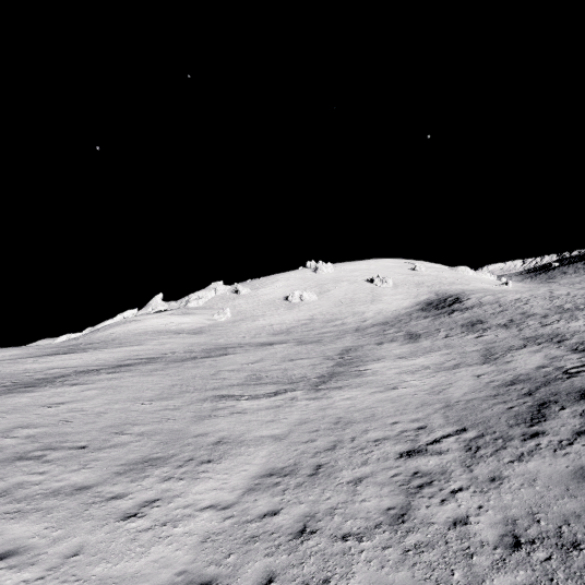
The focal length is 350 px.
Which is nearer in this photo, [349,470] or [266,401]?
[349,470]

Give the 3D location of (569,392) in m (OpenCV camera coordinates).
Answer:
(11.04, 4.02, 13.34)

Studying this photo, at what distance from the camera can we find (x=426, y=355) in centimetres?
2509

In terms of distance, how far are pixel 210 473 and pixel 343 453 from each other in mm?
4032

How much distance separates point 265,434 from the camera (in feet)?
43.1

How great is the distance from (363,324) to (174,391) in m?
40.9

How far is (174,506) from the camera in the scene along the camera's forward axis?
8.89 meters

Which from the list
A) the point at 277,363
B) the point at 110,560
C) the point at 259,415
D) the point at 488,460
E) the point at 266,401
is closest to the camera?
the point at 110,560

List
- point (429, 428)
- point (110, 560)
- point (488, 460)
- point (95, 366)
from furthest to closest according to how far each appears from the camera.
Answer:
point (95, 366)
point (429, 428)
point (488, 460)
point (110, 560)

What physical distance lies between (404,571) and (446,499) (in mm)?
2494

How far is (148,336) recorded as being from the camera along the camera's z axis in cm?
5561

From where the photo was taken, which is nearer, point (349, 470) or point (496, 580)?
point (496, 580)

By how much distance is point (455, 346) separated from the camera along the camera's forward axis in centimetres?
2669

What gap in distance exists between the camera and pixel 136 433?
541 inches

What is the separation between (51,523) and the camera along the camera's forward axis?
849cm

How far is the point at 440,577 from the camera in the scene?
19.1 feet

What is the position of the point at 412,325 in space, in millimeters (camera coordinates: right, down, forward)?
(15546, 4440, 44255)

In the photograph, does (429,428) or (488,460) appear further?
(429,428)

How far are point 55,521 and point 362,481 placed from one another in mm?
7380

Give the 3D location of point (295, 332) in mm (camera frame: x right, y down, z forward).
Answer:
(676, 6772, 58006)

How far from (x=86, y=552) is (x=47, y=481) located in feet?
13.2

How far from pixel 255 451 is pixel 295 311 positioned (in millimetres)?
64864

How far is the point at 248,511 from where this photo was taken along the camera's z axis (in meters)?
8.50
